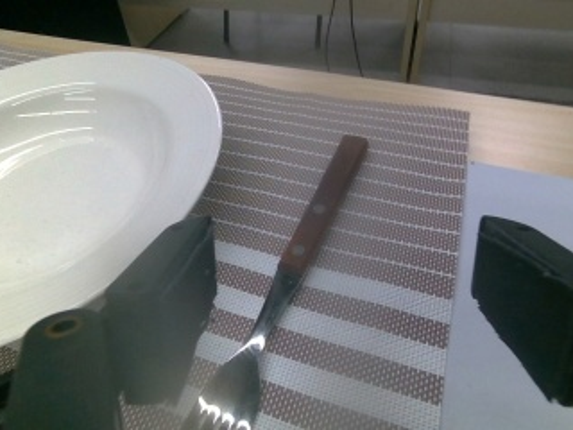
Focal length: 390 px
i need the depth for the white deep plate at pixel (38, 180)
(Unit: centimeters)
23.7
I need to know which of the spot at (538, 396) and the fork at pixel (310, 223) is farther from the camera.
fork at pixel (310, 223)
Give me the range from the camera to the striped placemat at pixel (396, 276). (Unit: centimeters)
17.7
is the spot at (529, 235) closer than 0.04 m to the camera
No
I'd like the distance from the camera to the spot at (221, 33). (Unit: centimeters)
178.9
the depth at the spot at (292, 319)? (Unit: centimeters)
17.0
